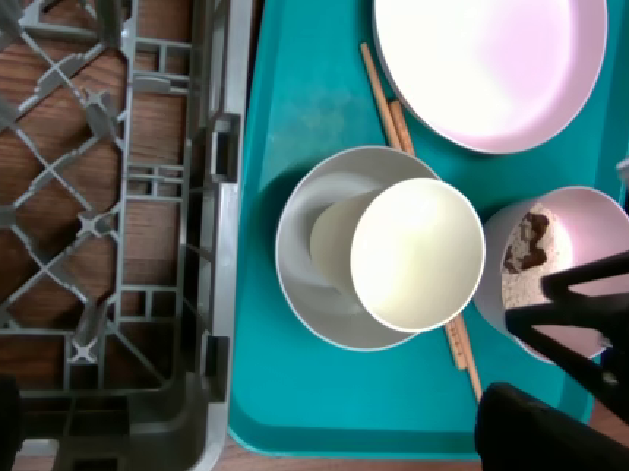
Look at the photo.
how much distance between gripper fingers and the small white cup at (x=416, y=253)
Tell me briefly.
Looks like 169 mm.
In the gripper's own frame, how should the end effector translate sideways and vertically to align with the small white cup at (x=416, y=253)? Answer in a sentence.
Shift 84 mm to the right and 43 mm down.
